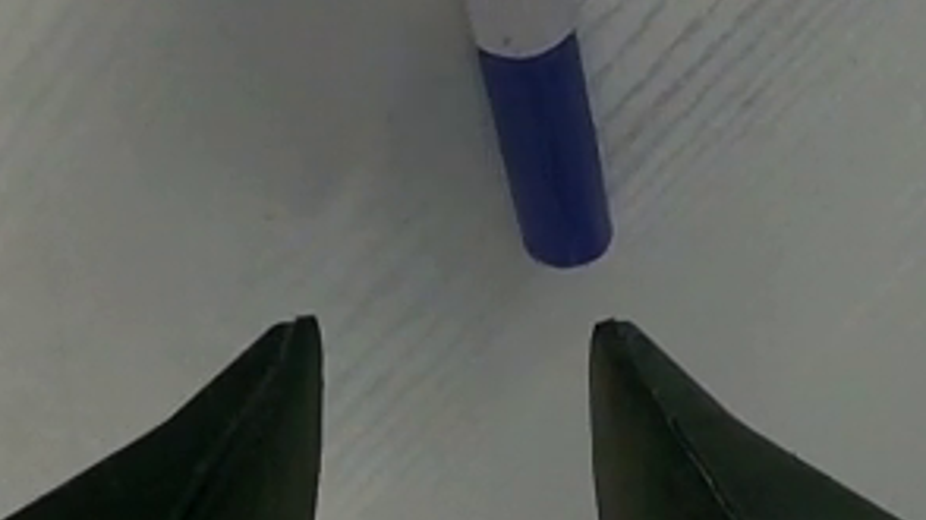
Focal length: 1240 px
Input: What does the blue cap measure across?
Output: about 1.2 cm
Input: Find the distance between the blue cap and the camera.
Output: about 15.9 cm
